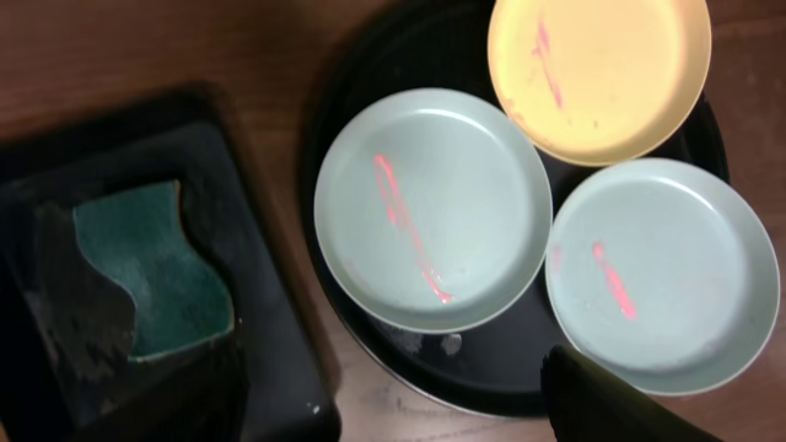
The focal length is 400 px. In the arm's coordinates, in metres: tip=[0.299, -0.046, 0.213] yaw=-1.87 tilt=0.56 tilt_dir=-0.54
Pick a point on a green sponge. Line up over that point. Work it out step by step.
Green sponge: pixel (135, 246)
Spot straight below the gripper: (353, 289)
Error right in the picture ~ -0.147 m
Error up in the picture ~ 0.029 m
Picture right, in the arm's axes = (cos(yaw), sin(yaw)) = (cos(-1.87), sin(-1.87)) = (-0.295, -0.956)
Picture up, in the arm's axes = (-sin(yaw), cos(yaw)) = (0.956, -0.295)
Move = error right * picture right + error up * picture up = -0.147 * (-0.295, -0.956) + 0.029 * (0.956, -0.295) = (0.071, 0.132) m
New position = tip + move = (0.299, -0.046) + (0.071, 0.132) = (0.370, 0.086) m
Distance to move = sqrt(0.071**2 + 0.132**2) = 0.150 m
Lined up to begin with (within 0.02 m)? 0.150 >= 0.02, so no
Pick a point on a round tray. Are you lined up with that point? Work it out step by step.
Round tray: pixel (473, 368)
Spot straight below the gripper: (353, 289)
Error right in the picture ~ 0.097 m
Error up in the picture ~ -0.064 m
Picture right, in the arm's axes = (cos(yaw), sin(yaw)) = (cos(-1.87), sin(-1.87)) = (-0.295, -0.956)
Picture up, in the arm's axes = (-sin(yaw), cos(yaw)) = (0.956, -0.295)
Move = error right * picture right + error up * picture up = 0.097 * (-0.295, -0.956) + (-0.064) * (0.956, -0.295) = (-0.090, -0.074) m
New position = tip + move = (0.299, -0.046) + (-0.090, -0.074) = (0.209, -0.120) m
Distance to move = sqrt((-0.090)**2 + (-0.074)**2) = 0.117 m
Lined up (within 0.02 m)? 0.117 >= 0.02, so no
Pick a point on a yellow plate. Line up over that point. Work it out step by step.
Yellow plate: pixel (598, 62)
Spot straight below the gripper: (353, 289)
Error right in the picture ~ 0.202 m
Error up in the picture ~ 0.192 m
Picture right, in the arm's axes = (cos(yaw), sin(yaw)) = (cos(-1.87), sin(-1.87)) = (-0.295, -0.956)
Picture up, in the arm's axes = (-sin(yaw), cos(yaw)) = (0.956, -0.295)
Move = error right * picture right + error up * picture up = 0.202 * (-0.295, -0.956) + 0.192 * (0.956, -0.295) = (0.124, -0.250) m
New position = tip + move = (0.299, -0.046) + (0.124, -0.250) = (0.423, -0.296) m
Distance to move = sqrt(0.124**2 + (-0.250)**2) = 0.279 m
Lined up to begin with (within 0.02 m)? 0.279 >= 0.02, so no
